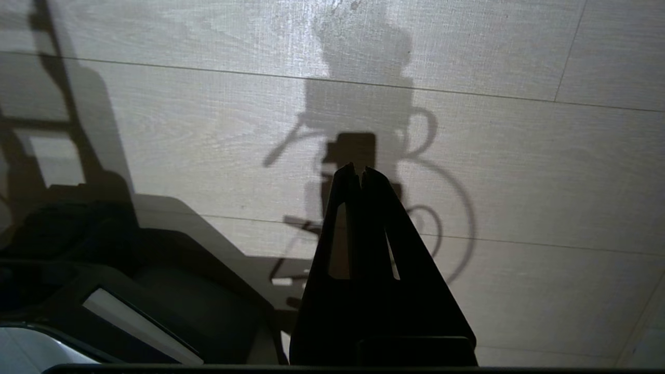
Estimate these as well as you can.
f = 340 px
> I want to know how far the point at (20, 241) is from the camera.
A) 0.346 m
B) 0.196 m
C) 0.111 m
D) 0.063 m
A
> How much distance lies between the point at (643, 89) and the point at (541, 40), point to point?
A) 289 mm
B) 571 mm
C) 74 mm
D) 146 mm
D
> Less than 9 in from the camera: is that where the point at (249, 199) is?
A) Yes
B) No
B
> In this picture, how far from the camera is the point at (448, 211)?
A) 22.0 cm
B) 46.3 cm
B
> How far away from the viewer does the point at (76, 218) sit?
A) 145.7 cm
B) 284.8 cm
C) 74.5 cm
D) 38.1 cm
D
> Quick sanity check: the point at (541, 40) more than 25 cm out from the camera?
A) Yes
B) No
A
